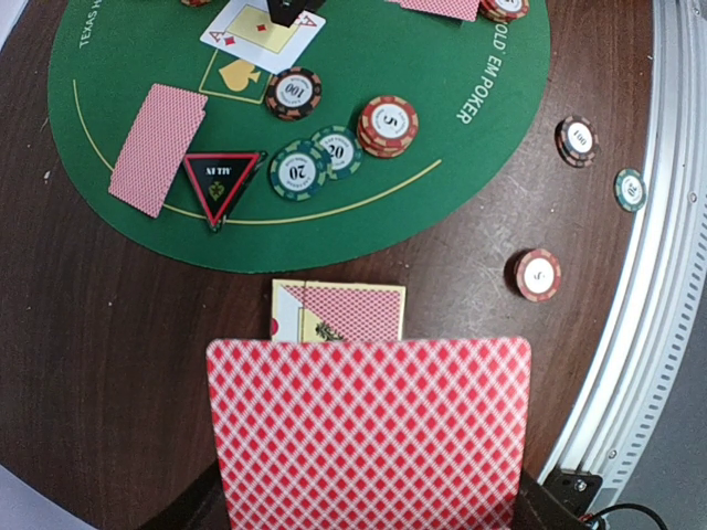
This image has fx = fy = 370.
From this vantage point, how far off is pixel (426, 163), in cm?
About 26.3 centimetres.
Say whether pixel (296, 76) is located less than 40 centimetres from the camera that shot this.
Yes.
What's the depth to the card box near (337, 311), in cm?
About 25.0 centimetres.
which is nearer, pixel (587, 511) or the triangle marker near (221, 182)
The triangle marker near (221, 182).
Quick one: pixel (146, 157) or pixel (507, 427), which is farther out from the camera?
Pixel (146, 157).
